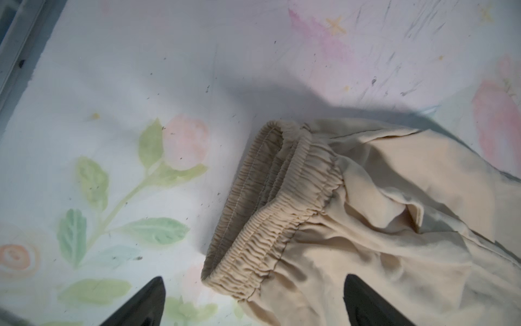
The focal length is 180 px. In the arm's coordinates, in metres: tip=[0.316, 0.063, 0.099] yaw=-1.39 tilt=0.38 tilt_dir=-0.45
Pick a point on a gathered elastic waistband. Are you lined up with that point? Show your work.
Gathered elastic waistband: pixel (288, 179)
Spot straight below the gripper: (237, 238)
Offset right in the image ≈ 0.035 m
Offset up in the image ≈ 0.042 m
Image right, in the arm's axes = (cos(yaw), sin(yaw)) = (cos(-1.39), sin(-1.39)) = (0.180, -0.984)
Image up, in the arm's axes = (-sin(yaw), cos(yaw)) = (0.984, 0.180)
Move = offset right · image right + offset up · image up = 0.035 · (0.180, -0.984) + 0.042 · (0.984, 0.180) = (0.048, -0.027) m
Goal = tip + move = (0.316, 0.063) + (0.048, -0.027) = (0.364, 0.036) m
Length of the move = √(0.048² + (-0.027)²) = 0.055 m
Lined up (within 0.02 m)? 0.055 ≥ 0.02, so no
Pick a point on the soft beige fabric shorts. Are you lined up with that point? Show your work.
Soft beige fabric shorts: pixel (371, 199)
Spot straight below the gripper: (237, 238)
Offset right in the image ≈ 0.096 m
Offset up in the image ≈ 0.028 m
Image right, in the arm's axes = (cos(yaw), sin(yaw)) = (cos(-1.39), sin(-1.39)) = (0.180, -0.984)
Image up, in the arm's axes = (-sin(yaw), cos(yaw)) = (0.984, 0.180)
Move = offset right · image right + offset up · image up = 0.096 · (0.180, -0.984) + 0.028 · (0.984, 0.180) = (0.045, -0.089) m
Goal = tip + move = (0.316, 0.063) + (0.045, -0.089) = (0.361, -0.026) m
Length of the move = √(0.045² + (-0.089)²) = 0.100 m
Lined up (within 0.02 m)? 0.100 ≥ 0.02, so no
